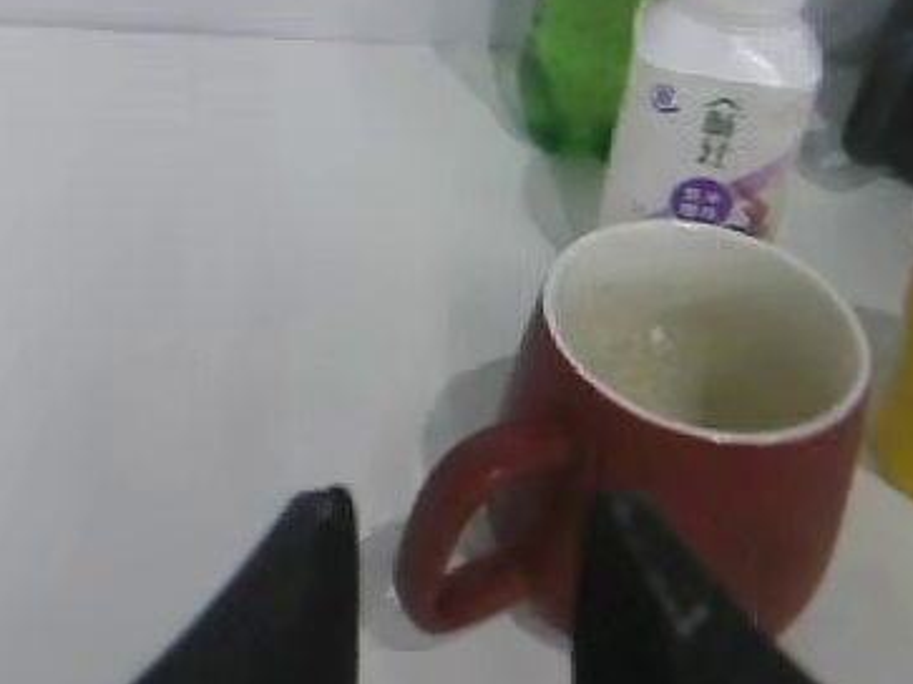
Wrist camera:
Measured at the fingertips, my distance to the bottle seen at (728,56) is 0.283 m.
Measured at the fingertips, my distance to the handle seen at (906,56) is 0.404 m.
